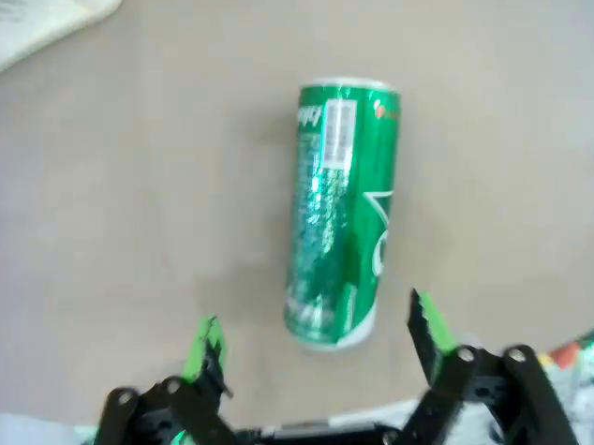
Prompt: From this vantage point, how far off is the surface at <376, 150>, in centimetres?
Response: 14.9 cm

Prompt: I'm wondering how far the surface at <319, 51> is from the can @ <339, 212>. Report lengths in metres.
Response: 0.101 m

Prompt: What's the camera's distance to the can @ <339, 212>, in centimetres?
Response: 15.4 cm

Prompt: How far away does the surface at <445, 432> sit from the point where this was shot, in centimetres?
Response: 6.5 cm

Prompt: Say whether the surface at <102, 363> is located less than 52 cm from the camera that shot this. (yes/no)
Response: yes

